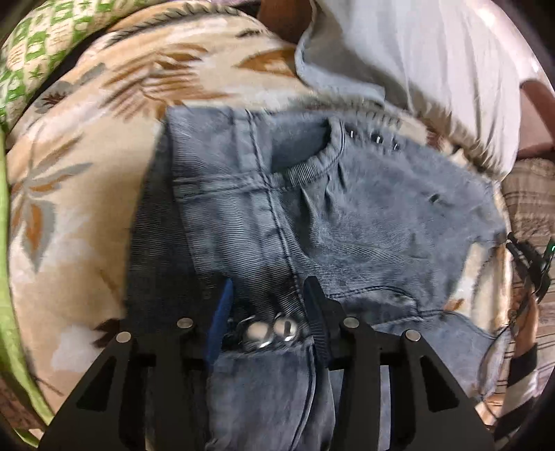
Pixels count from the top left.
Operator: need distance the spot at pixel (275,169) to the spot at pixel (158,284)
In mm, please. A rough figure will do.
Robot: 109
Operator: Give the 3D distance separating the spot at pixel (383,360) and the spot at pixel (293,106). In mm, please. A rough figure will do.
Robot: 221
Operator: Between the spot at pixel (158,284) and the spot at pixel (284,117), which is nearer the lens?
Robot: spot at pixel (158,284)
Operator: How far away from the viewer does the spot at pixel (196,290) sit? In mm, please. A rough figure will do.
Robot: 119
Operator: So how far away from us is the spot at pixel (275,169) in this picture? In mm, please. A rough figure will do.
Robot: 146
